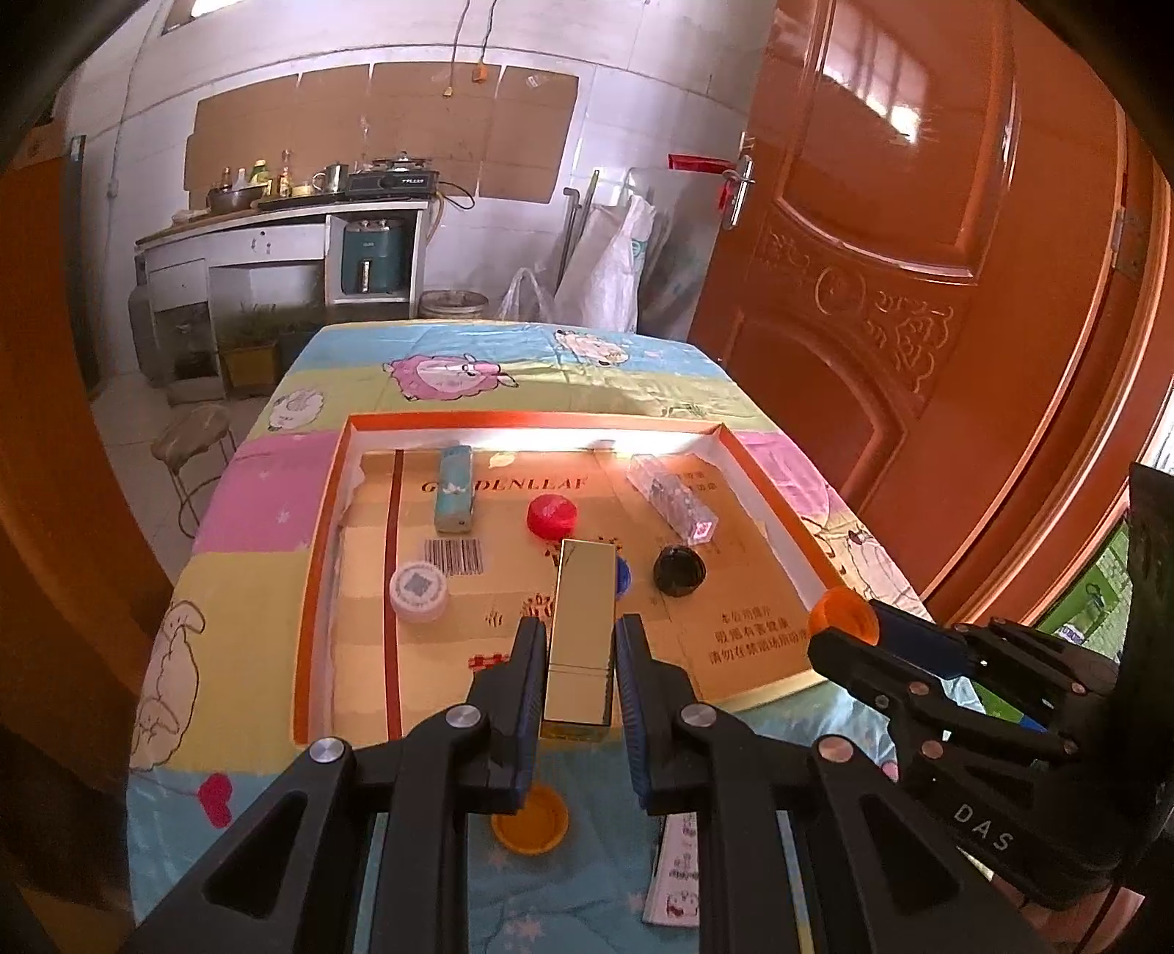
Is the red cap at (552,514) too wide to fit between gripper fingers opened all the way to 70 mm?
1) Yes
2) No
2)
Measured from the camera, is the cartoon sheep cloth at (422,376) farther or closer than the red cap at (552,514)?
1) closer
2) farther
2)
With the gold rectangular box at (577,710) as the fixed target, is the red cap at (552,514) moved down or up in the image?
1) down
2) up
1)
In camera depth, does carrying the cartoon sheep cloth at (422,376) to the gold rectangular box at (577,710) take it farther from the lens or closer to the lens?
1) farther
2) closer
2)
